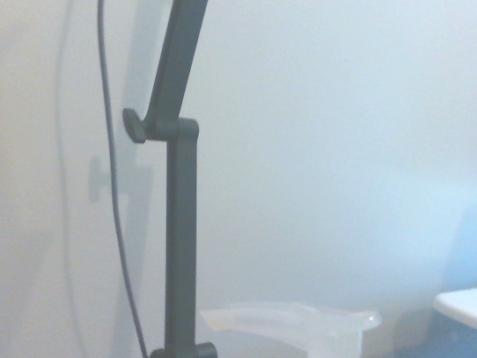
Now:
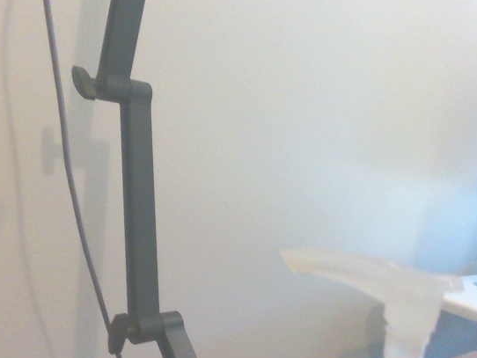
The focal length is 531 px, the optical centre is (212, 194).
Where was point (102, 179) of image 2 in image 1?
[144, 203]
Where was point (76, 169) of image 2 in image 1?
[119, 194]
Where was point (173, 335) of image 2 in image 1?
out of view
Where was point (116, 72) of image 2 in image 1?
[165, 114]
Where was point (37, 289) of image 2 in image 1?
[78, 308]
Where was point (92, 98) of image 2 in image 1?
[142, 142]
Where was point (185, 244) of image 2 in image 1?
[220, 262]
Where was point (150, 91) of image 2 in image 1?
[196, 129]
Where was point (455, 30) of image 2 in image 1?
out of view
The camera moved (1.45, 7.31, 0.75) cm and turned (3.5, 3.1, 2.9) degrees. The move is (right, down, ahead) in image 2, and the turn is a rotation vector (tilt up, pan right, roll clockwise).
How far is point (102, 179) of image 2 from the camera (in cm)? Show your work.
In image 1: (144, 203)
Lens distortion: small
With the camera's turn undone = (144, 203) rotated by (-3.5, -3.1, -2.9) degrees = (116, 240)
Disparity in y = 240 - 179 = 61 px
Pixels from centre = 240 - 194 = 46 px
Depth = (focal length · move down - pixels from centre · move ahead) / disparity = (531 · 7.31 - 46 · 0.75) / 61 = (3881.61 - 34.5) / 61 = 3847.11 / 61 = 63.1 cm
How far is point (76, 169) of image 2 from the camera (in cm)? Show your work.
In image 1: (119, 194)
Lens distortion: small
With the camera's turn undone = (119, 194) rotated by (-3.5, -3.1, -2.9) degrees = (90, 232)
Disparity in y = 232 - 169 = 63 px
Pixels from centre = 232 - 194 = 38 px
Depth = (focal length · move down - pixels from centre · move ahead) / disparity = (531 · 7.31 - 38 · 0.75) / 63 = (3881.61 - 28.5) / 63 = 3853.11 / 63 = 61.2 cm
